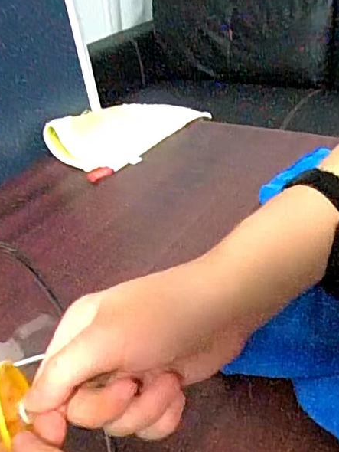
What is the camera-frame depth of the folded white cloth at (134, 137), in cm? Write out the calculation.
Opposite edges: (46, 146), (211, 115)
Real size parallel to the image plane ≈ 24.2 cm
Apparent size = √((211 − 46)² + (146 − 115)²) = 168 px
Focal length ≈ 480 px
Distance from the camera = focal length × real size / apparent size = 480 × 24.2 / 168 = 69.1 cm
